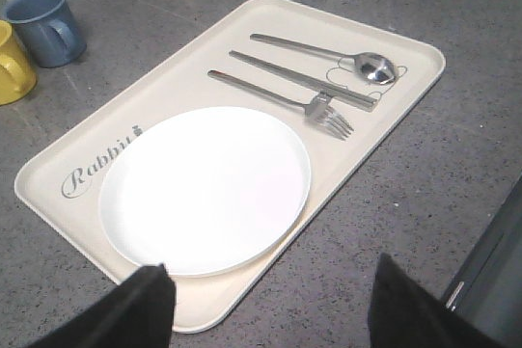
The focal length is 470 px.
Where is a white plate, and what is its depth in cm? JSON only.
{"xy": [207, 189], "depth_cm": 41.9}
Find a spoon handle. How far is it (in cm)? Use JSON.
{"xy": [272, 40], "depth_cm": 54.9}
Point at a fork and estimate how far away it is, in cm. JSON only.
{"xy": [321, 114], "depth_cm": 45.5}
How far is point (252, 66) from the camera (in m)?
0.526
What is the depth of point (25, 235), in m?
0.423
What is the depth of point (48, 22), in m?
0.533
